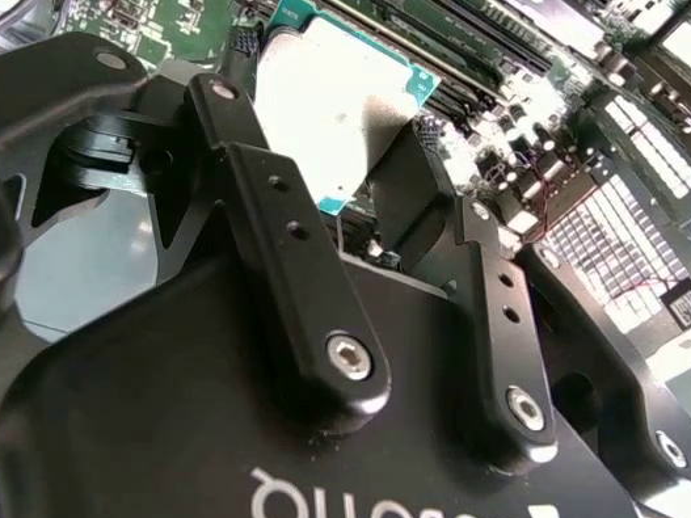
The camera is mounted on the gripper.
How far would I have to move to get from the cpu @ (x=338, y=105) to the spot at pixel (x=517, y=508) in a straight line?
A. 5.2 cm B. 11.0 cm C. 23.0 cm
Answer: B.
how far away is the spot at pixel (x=424, y=37) from the spot at pixel (x=412, y=316)
A. 22.1 cm B. 13.6 cm
Answer: A.
Which is further into the scene, the spot at pixel (x=412, y=316) or the cpu @ (x=338, y=105)?
A. the spot at pixel (x=412, y=316) B. the cpu @ (x=338, y=105)
Answer: B.
How far is the spot at pixel (x=620, y=8) beyond the spot at pixel (x=243, y=383) as seen from the camera?
A. 11.1 cm B. 3.4 cm C. 20.2 cm D. 6.2 cm
Answer: C.
Of the spot at pixel (x=517, y=508) and the spot at pixel (x=344, y=106), which has the smaller depth?
A. the spot at pixel (x=344, y=106) B. the spot at pixel (x=517, y=508)
Answer: B.
Give an estimate of the distance between the spot at pixel (x=620, y=8) and the spot at pixel (x=682, y=95).
A. 5.6 cm B. 10.2 cm
Answer: A.
Measure the straight-line distance from the spot at pixel (x=344, y=106) to the spot at pixel (x=243, y=383).
A. 15.7 cm B. 9.9 cm
Answer: B.
How much distance separates the camera from the spot at pixel (x=682, y=95)?
A. 12.6 cm B. 6.3 cm C. 25.5 cm D. 51.4 cm
Answer: C.
